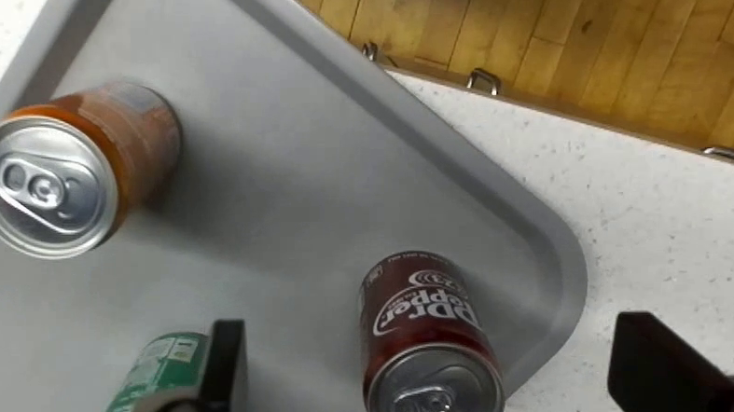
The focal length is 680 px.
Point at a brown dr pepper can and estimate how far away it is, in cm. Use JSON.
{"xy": [421, 311], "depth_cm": 28.5}
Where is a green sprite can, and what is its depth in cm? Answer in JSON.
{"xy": [159, 371], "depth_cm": 33.6}
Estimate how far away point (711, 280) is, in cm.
36.0
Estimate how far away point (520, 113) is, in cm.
33.4
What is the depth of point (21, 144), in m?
0.244
